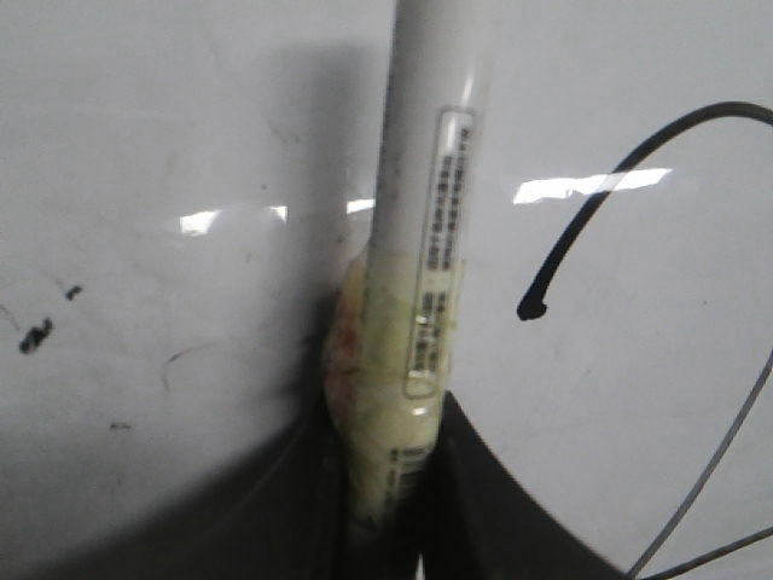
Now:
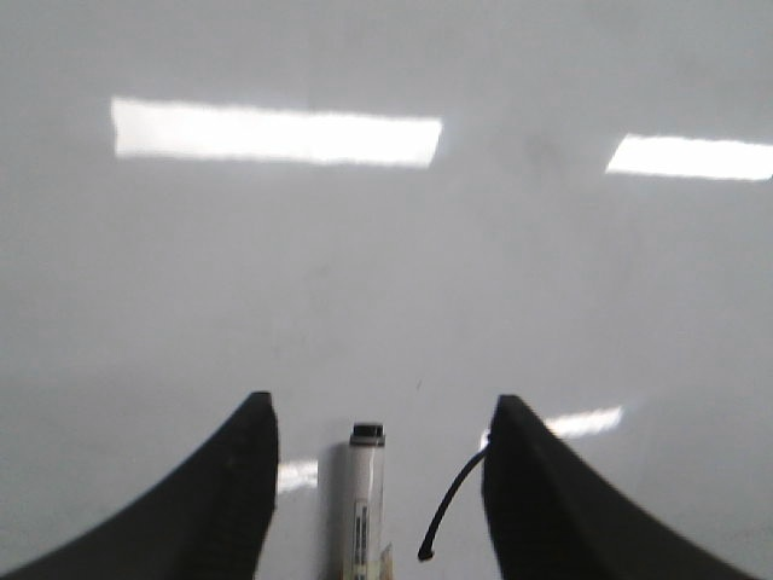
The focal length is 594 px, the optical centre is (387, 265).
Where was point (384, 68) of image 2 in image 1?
out of view
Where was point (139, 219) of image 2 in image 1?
out of view
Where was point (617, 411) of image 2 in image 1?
out of view
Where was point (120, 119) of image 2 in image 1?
out of view
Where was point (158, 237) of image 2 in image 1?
out of view
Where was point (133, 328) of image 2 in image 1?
out of view
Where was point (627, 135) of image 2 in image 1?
out of view
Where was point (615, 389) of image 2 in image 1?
out of view
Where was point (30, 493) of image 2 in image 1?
out of view
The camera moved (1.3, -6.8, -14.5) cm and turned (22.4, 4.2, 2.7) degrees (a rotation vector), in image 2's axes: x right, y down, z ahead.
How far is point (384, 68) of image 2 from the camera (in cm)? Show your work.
Same point in image 1: out of view, so can't triangulate
Depth by eye ≈ 30.9 cm
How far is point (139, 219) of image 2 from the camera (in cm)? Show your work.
Same point in image 1: out of view, so can't triangulate
Depth by eye ≈ 24.4 cm
